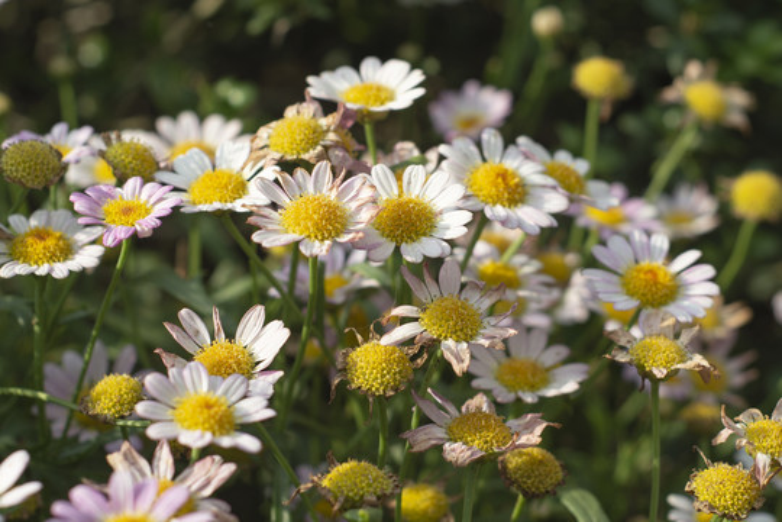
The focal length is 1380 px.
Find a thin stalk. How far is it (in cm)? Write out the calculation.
Location: (672, 160)
Endpoints: (648, 200), (697, 121)
Size in the image = sqrt((697 - 648)^2 + (200 - 121)^2) = 93 px
Real size: about 2.9 cm
Distance from the camera = focal length * real size / size in the image = 1380 * 2.9 / 93 = 43.0 cm
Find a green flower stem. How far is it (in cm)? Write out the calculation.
Location: (99, 326)
Endpoints: (61, 438), (128, 239)
Size in the image = sqrt((128 - 61)^2 + (438 - 239)^2) = 210 px
Real size: about 4.4 cm
Distance from the camera = focal length * real size / size in the image = 1380 * 4.4 / 210 = 28.9 cm
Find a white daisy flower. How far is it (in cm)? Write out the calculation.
Location: (652, 277)
Endpoints: (584, 270), (717, 293)
Size in the image = sqrt((717 - 584)^2 + (293 - 270)^2) = 135 px
Real size: about 3.2 cm
Distance from the camera = focal length * real size / size in the image = 1380 * 3.2 / 135 = 32.7 cm
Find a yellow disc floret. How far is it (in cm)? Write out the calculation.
Location: (356, 483)
Endpoints: (320, 483), (396, 485)
Size in the image = sqrt((396 - 320)^2 + (485 - 483)^2) = 76 px
Real size: about 1.5 cm
Distance from the camera = focal length * real size / size in the image = 1380 * 1.5 / 76 = 27.2 cm
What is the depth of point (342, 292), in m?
0.337
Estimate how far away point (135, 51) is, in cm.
48.8
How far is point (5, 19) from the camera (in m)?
0.512
